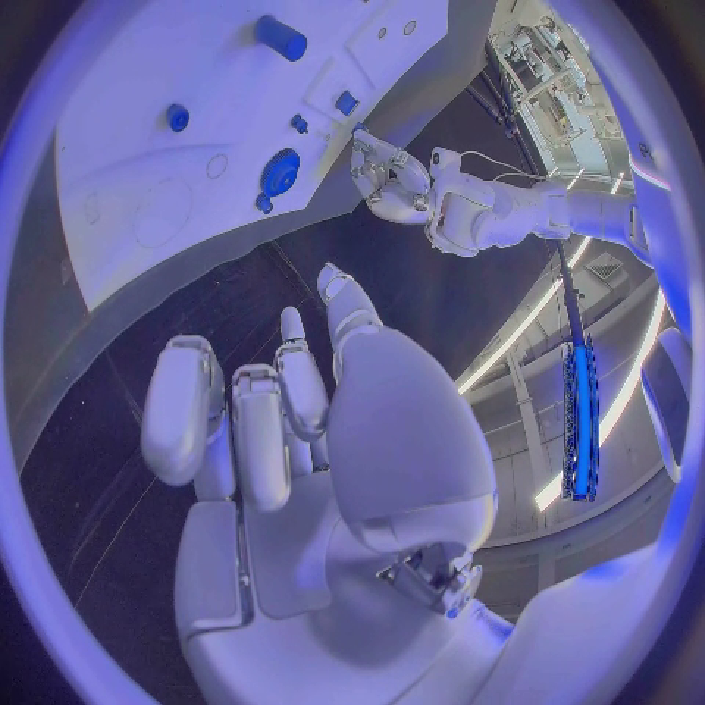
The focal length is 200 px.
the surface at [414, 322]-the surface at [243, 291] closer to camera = the surface at [243, 291]
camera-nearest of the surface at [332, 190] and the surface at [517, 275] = the surface at [332, 190]
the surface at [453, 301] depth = 106.7 cm
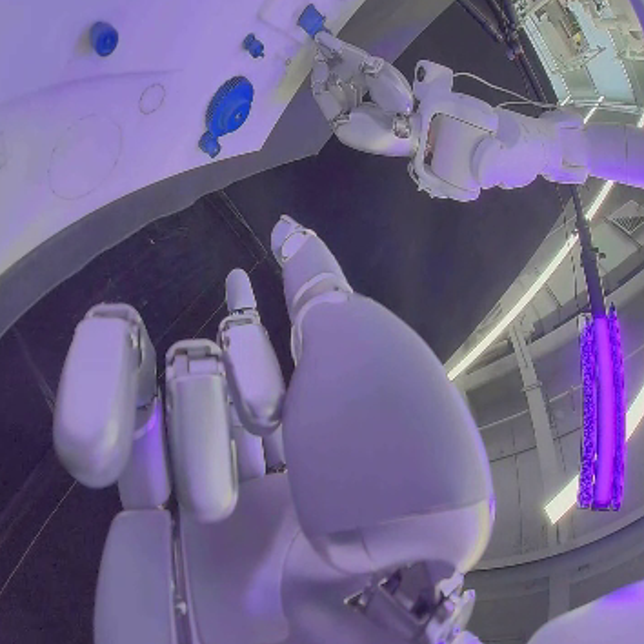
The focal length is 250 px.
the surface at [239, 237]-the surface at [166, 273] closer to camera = the surface at [166, 273]
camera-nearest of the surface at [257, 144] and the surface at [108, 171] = the surface at [108, 171]
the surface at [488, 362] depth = 246.7 cm
